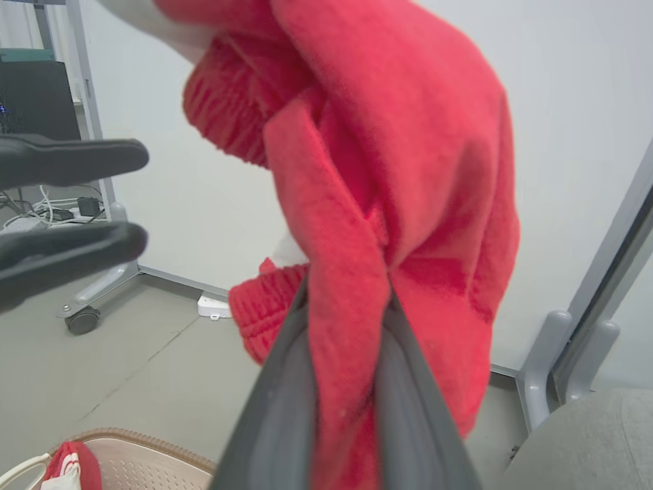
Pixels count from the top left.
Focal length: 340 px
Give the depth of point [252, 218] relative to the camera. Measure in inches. Point [252, 218] sits about 27.3 in away.
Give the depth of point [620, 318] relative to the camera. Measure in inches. Point [620, 318] sits about 20.9 in away.
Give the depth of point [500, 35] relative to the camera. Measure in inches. Point [500, 35] sits about 16.6 in away.
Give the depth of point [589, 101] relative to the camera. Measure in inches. Point [589, 101] sits about 16.4 in away.
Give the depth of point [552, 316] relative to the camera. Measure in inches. Point [552, 316] sits about 22.2 in away.
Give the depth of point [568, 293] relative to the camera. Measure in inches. Point [568, 293] sits about 21.3 in away.
